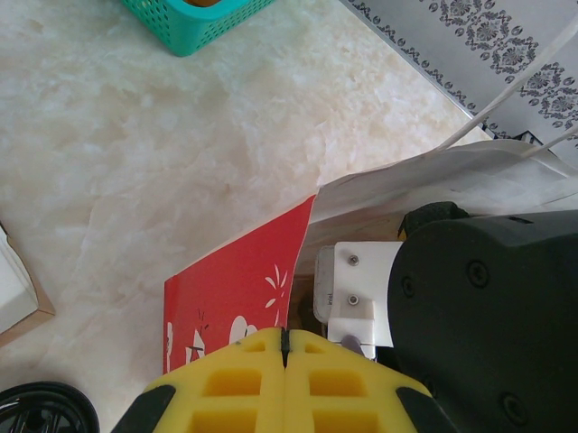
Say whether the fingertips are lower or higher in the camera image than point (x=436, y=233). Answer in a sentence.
The fingertips are lower in the camera image.
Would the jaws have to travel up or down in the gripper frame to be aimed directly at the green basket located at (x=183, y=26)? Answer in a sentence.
To aim directly at the green basket located at (x=183, y=26), the end effector must shift, in its own frame, up.
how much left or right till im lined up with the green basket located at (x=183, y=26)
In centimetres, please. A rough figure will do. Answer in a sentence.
Relative to the jaws, the side-to-side position of the green basket located at (x=183, y=26) is 10 cm to the left.
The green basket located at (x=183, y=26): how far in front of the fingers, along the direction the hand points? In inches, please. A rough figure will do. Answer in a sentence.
The axial distance from the jaws to the green basket located at (x=183, y=26) is 13 in.
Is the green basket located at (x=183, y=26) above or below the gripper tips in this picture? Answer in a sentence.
The green basket located at (x=183, y=26) appears above the gripper tips in the picture.
